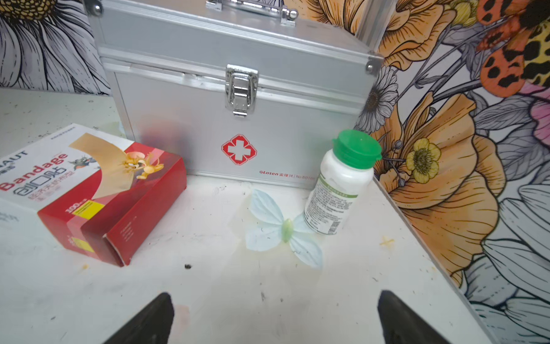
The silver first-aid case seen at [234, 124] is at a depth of 22.4 cm.
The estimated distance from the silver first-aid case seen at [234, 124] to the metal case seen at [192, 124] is 4.5 cm.
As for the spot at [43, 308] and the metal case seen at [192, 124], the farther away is the metal case seen at [192, 124].
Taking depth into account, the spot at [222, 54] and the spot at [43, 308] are 22.8 cm apart.
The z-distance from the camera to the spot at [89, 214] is 15.8 cm.
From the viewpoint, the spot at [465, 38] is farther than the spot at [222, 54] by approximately 9.7 cm.
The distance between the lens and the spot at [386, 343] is 8.5 cm.
